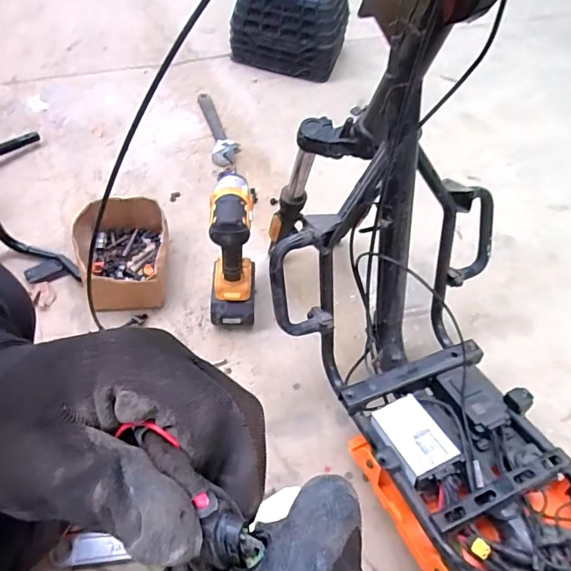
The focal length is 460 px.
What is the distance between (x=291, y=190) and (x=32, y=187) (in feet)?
2.063

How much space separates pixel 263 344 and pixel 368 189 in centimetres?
36.7

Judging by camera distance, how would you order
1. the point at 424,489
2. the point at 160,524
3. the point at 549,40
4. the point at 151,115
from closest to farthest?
1. the point at 160,524
2. the point at 424,489
3. the point at 151,115
4. the point at 549,40

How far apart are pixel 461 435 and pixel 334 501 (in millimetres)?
541

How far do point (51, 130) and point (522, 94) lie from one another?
130.4 centimetres

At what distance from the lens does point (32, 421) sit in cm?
15.4

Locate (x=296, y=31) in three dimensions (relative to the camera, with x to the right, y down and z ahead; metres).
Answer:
(0.030, -0.698, 1.219)

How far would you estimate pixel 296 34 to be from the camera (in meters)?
1.221

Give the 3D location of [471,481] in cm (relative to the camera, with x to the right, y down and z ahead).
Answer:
(22.3, 23.4, 57.2)

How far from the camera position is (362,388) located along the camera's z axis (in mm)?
649

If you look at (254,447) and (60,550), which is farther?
(60,550)

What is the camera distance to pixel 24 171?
3.334ft

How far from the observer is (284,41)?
123.0cm

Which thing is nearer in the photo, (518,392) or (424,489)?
(424,489)

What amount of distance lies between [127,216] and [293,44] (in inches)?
28.65

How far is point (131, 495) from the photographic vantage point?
0.147 meters

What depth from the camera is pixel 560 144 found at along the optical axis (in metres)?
1.237

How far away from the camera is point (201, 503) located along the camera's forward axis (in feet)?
0.483

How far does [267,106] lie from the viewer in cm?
121.3

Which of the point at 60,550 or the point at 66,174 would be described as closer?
the point at 60,550

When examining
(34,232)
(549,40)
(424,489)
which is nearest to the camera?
(424,489)

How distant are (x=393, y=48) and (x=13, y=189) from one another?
911 mm

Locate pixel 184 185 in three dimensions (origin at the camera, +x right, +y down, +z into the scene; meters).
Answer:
(-0.228, -0.226, 1.006)
